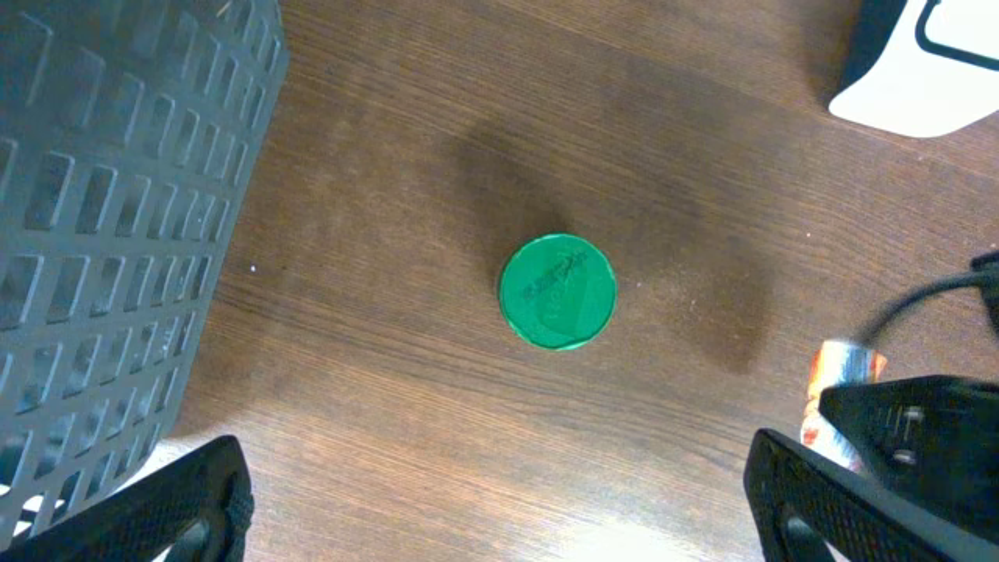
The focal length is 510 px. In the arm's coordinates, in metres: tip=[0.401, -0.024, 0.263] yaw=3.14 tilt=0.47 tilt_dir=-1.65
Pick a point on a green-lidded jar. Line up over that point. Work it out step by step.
Green-lidded jar: pixel (556, 280)
Spot straight below the gripper: (485, 333)
Gap right in the picture ≈ 0.039 m
Gap up in the picture ≈ 0.038 m
Picture right, in the arm's axes = (cos(yaw), sin(yaw)) = (cos(3.14), sin(3.14)) = (-1.000, 0.002)
Picture up, in the arm's axes = (-sin(yaw), cos(yaw)) = (-0.002, -1.000)
Move = gap right × picture right + gap up × picture up = 0.039 × (-1.000, 0.002) + 0.038 × (-0.002, -1.000) = (-0.039, -0.038) m
Goal = tip + move = (0.401, -0.024) + (-0.039, -0.038) = (0.362, -0.062) m
Distance to move = √((-0.039)² + (-0.038)²) = 0.054 m
Already lined up (within 0.02 m)? 0.054 ≥ 0.02, so no
